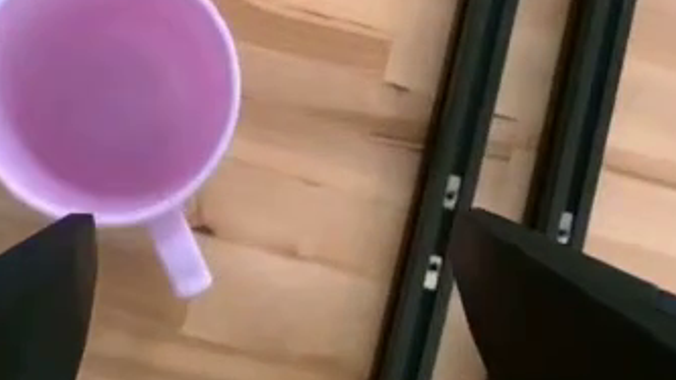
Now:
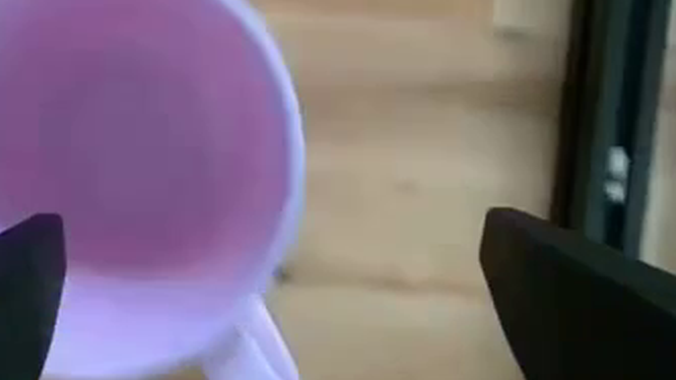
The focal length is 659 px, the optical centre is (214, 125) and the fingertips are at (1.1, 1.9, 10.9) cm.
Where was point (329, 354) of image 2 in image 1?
[234, 295]
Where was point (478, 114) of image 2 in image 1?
[367, 140]
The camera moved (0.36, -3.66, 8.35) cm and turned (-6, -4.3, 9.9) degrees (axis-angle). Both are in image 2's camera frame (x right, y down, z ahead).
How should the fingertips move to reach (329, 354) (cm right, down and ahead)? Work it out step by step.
Match in image 1: (234, 295)
Lens distortion: small
With the camera's turn undone = (234, 295) rotated by (6, 4.3, -9.9) degrees = (305, 214)
Shift in y = 214 - 354 = -140 px
Pixels from centre = 214 - 125 = 89 px
Depth = (focal length * move down - pixels from centre * move ahead) / shift = (659 * (-3.66) - 89 * 8.35) / (-140) = (-2411.94 - 743.15) / (-140) = -3155.09 / (-140) = 22.5 cm
Right of the camera = (x - centre x) * depth / focal length = (329 - 214) * 22.5 / 659 = 3.9 cm
Down from the camera = (y - centre y) * depth / focal length = (354 - 125) * 22.5 / 659 = 7.8 cm
From the fingertips = (right, down, depth) - fingertips = (3.9, 7.8, 22.5) - (1.1, 1.9, 10.9) = (2.8, 5.9, 11.6) cm
Between the fingers? no
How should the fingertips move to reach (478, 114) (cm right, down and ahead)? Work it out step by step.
Match in image 1: (367, 140)
Lens distortion: small
With the camera's turn undone = (367, 140) rotated by (6, 4.3, -9.9) degrees = (415, 39)
Shift in y = 39 - 114 = -75 px
Pixels from centre = 39 - 125 = -86 px
Depth = (focal length * move down - pixels from centre * move ahead) / shift = (659 * (-3.66) - (-86) * 8.35) / (-75) = (-2411.94 - (-718.1)) / (-75) = -1693.84 / (-75) = 22.6 cm
Right of the camera = (x - centre x) * depth / focal length = (478 - 214) * 22.6 / 659 = 9.1 cm
Down from the camera = (y - centre y) * depth / focal length = (114 - 125) * 22.6 / 659 = -0.4 cm
From the fingertips = (right, down, depth) - fingertips = (9.1, -0.4, 22.6) - (1.1, 1.9, 10.9) = (8.0, -2.3, 11.7) cm
Between the fingers? no
